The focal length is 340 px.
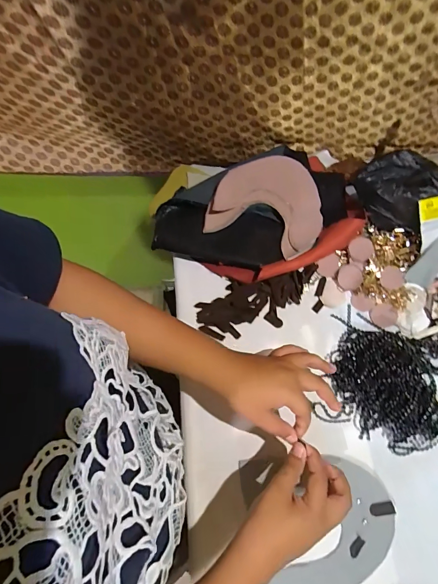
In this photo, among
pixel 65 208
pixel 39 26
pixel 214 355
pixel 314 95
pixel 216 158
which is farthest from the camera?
pixel 65 208

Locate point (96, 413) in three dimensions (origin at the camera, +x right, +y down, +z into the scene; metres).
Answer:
(-0.070, 0.070, 0.212)

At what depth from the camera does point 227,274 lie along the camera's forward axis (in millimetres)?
485

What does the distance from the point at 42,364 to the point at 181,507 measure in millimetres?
184

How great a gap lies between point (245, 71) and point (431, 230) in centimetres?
33.6

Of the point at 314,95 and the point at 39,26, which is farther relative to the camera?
the point at 314,95

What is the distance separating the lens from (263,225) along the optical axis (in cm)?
48.8

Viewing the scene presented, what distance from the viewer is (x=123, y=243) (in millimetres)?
990

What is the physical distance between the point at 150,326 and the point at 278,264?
0.196 m

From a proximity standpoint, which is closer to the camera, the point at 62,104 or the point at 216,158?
the point at 62,104

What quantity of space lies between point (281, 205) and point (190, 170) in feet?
0.525

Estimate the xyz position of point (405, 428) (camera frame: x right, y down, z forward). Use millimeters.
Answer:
(230, 166, 401)

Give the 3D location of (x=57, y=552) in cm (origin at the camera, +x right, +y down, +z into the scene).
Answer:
(-7.3, 12.0, 17.3)

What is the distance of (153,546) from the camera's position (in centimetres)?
24.1

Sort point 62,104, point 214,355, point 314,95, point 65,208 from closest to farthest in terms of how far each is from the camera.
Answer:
point 214,355, point 314,95, point 62,104, point 65,208

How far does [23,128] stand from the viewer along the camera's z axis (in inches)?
23.14

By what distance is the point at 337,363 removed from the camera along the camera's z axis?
16.99 inches

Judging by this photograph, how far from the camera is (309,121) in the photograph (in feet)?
1.689

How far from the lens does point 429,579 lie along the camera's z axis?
1.171 feet

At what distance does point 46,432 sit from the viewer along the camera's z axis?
0.180 m

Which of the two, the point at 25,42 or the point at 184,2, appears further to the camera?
the point at 25,42

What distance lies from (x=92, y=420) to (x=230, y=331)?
0.271m

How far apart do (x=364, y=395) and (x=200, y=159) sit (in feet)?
1.588
